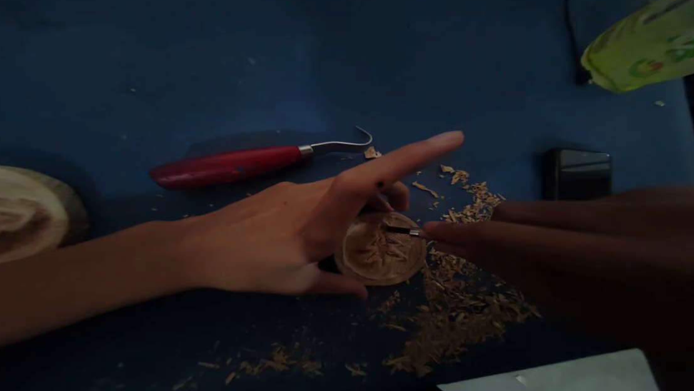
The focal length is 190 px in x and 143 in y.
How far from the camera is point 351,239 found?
6.20 inches

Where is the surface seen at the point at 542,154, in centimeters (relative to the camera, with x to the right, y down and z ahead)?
(21.4, -6.0, 22.0)

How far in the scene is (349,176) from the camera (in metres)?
0.074

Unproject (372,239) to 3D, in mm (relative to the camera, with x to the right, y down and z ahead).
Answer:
(21, 46, 155)

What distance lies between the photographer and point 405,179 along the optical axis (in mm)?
180

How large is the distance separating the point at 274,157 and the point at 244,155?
1.9 centimetres

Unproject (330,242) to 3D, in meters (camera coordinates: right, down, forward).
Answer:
(-0.008, 0.029, 0.090)

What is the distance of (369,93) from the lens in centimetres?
18.1

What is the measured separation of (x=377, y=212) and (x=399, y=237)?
0.107 ft

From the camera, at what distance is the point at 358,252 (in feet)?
0.524

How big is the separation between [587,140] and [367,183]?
0.325m

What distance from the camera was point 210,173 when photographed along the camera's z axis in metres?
0.123

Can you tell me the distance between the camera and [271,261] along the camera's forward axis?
0.095 metres

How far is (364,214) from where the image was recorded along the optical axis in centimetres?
15.4

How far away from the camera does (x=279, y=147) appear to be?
0.443 ft
